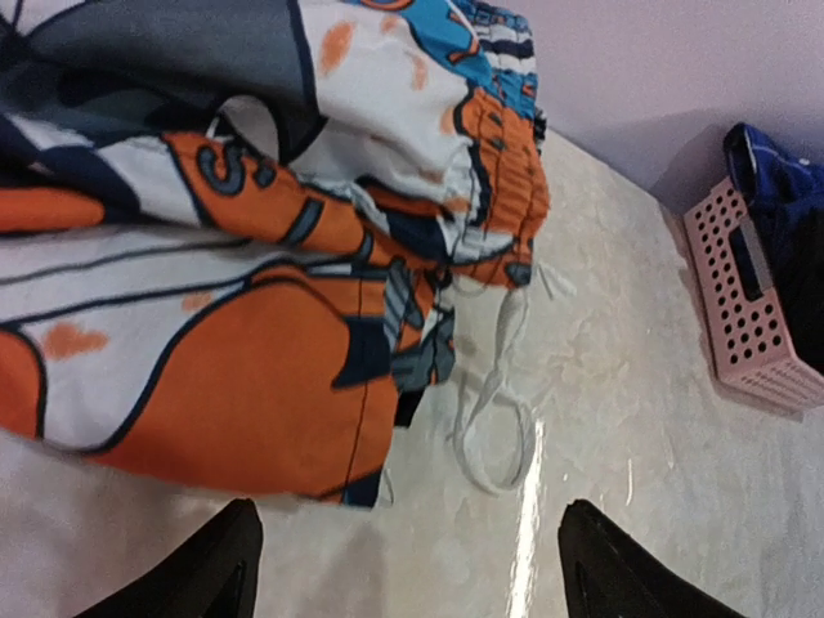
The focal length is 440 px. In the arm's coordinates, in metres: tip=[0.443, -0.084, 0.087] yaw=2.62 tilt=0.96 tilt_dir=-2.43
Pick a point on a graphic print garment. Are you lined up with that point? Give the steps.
Graphic print garment: at (250, 187)
Going straight down, the gripper lands at: (320, 514)
Gap right in the picture ≈ -0.048 m
Gap up in the picture ≈ 0.077 m
Picture right, in the arm's axes = (cos(yaw), sin(yaw)) = (cos(2.62), sin(2.62)) = (-0.867, 0.498)
Picture up, in the arm's axes = (-sin(yaw), cos(yaw)) = (-0.498, -0.867)
Move = gap right · picture right + gap up · picture up = -0.048 · (-0.867, 0.498) + 0.077 · (-0.498, -0.867) = (0.003, -0.091) m
Target = tip + move = (0.443, -0.084) + (0.003, -0.091) = (0.446, -0.175) m
Distance to move = √(0.003² + (-0.091)²) = 0.091 m
Lined up (within 0.02 m)? 0.091 ≥ 0.02, so no
